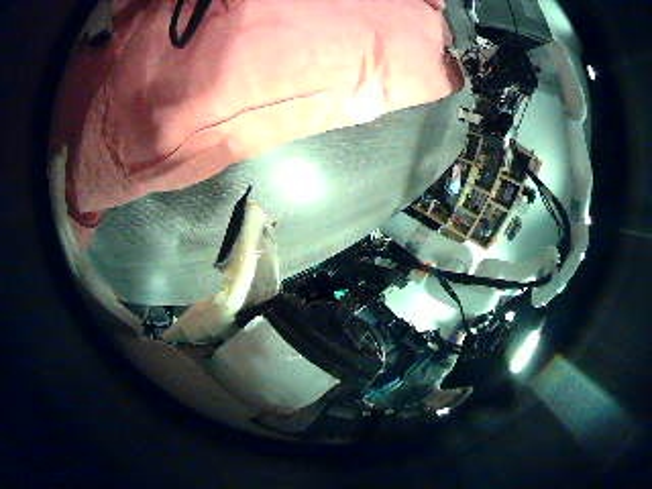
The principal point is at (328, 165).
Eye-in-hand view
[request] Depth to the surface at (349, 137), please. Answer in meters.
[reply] I'd say 0.169 m.
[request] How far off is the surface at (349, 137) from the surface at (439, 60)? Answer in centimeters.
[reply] Estimated: 25.2 cm.
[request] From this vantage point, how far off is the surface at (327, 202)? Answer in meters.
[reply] Close to 0.187 m.
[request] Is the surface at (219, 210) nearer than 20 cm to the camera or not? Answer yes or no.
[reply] Yes
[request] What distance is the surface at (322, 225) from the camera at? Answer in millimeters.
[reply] Roughly 199 mm.
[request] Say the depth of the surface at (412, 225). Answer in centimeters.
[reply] That's 41.0 cm.
